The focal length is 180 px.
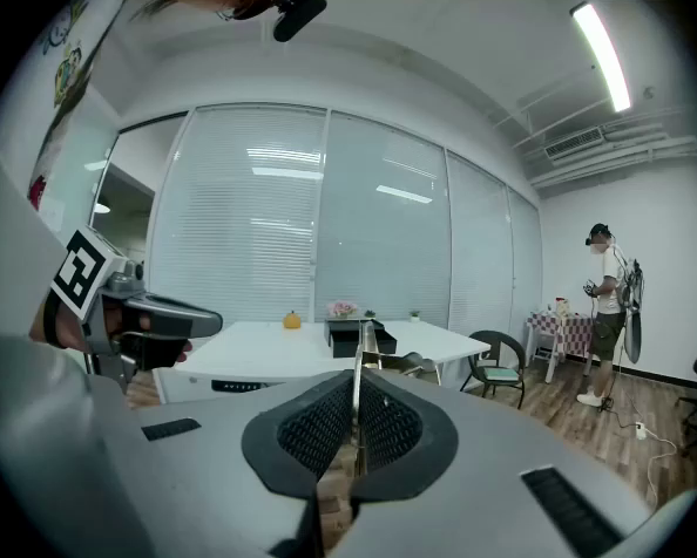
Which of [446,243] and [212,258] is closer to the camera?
[212,258]

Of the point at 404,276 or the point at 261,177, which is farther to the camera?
the point at 404,276

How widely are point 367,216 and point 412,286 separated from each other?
59.5 centimetres

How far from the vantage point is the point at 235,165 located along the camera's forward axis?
930 millimetres

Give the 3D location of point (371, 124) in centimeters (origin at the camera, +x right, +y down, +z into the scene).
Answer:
(17.9, -126.6, 118.2)

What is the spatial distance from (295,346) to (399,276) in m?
0.855

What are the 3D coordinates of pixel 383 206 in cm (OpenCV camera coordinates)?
(24.3, -51.2, 119.1)

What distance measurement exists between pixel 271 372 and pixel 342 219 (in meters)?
0.941

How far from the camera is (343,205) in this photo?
3.636 ft

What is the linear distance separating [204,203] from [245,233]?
0.358m

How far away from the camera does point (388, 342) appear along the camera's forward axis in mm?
622

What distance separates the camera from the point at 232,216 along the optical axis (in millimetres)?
935

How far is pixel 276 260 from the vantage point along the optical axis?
1.000 m

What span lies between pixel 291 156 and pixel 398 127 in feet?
3.179

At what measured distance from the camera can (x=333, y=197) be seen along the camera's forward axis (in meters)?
1.092

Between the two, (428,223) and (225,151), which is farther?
(428,223)

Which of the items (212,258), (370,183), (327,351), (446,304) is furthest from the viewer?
(446,304)

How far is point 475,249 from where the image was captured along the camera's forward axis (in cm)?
149.0

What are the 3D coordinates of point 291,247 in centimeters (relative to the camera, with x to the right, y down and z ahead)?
(-33.8, -18.6, 102.2)

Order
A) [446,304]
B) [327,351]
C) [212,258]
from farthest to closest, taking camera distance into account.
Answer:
[446,304]
[212,258]
[327,351]

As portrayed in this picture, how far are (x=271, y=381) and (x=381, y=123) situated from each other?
1833 millimetres

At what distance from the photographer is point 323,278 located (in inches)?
42.12

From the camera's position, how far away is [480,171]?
1.592 metres
